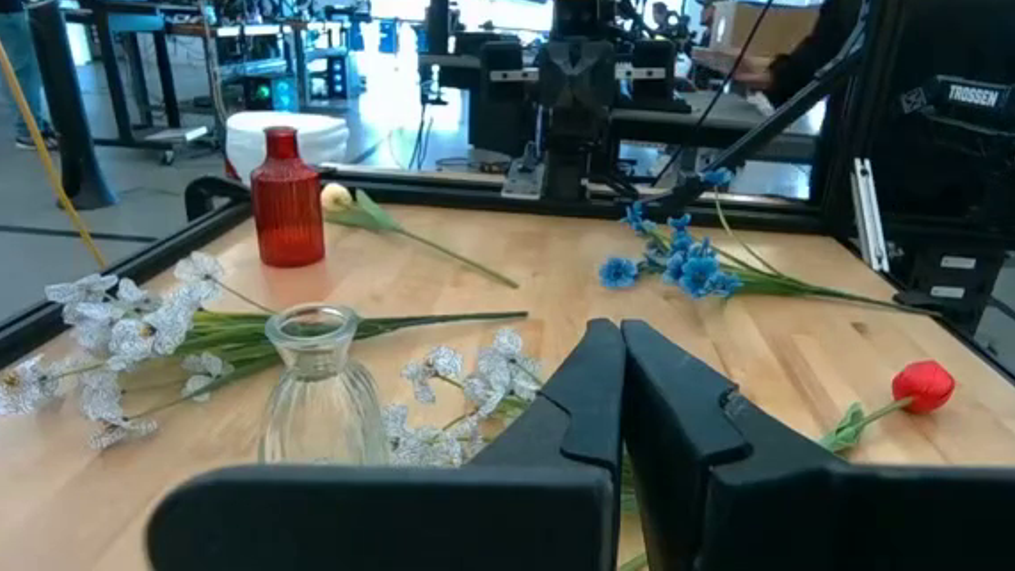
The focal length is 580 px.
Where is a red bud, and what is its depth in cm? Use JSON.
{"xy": [925, 383], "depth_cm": 39.5}
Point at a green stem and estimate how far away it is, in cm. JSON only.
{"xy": [404, 232], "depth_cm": 65.2}
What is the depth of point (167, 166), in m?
3.724
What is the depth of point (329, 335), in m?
0.238
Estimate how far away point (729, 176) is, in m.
0.769
